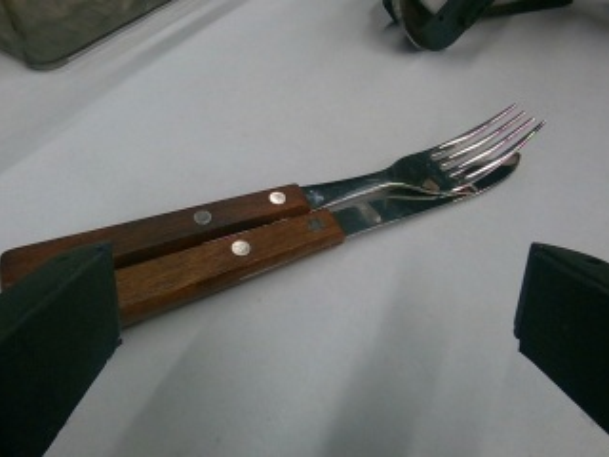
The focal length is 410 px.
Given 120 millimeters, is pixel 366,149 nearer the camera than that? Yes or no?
No

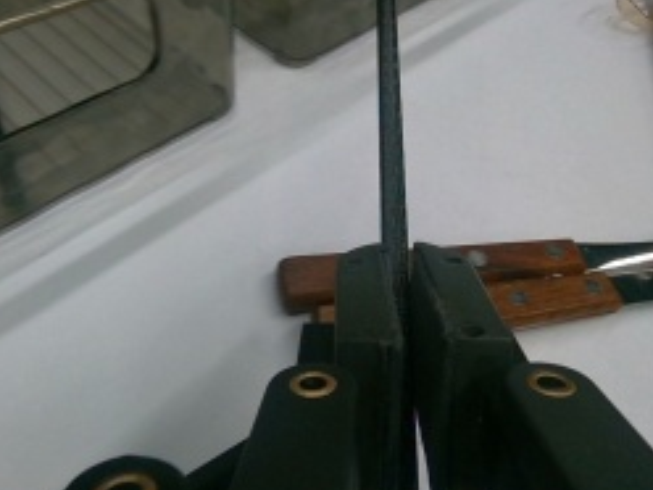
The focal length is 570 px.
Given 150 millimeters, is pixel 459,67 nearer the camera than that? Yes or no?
No

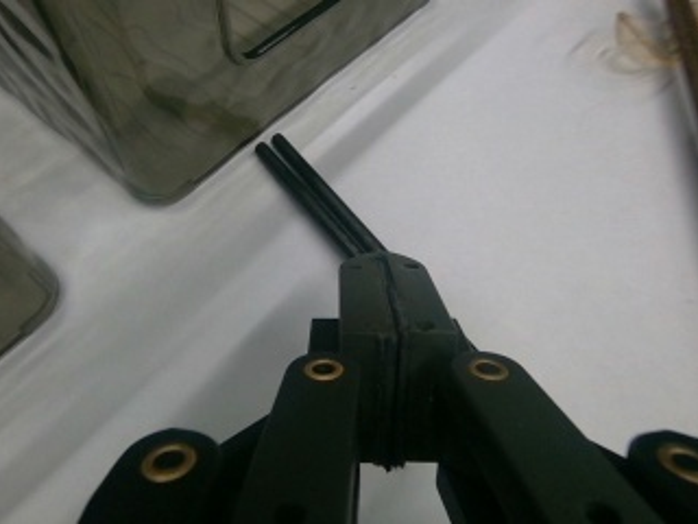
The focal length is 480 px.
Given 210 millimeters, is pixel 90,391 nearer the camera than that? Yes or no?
Yes

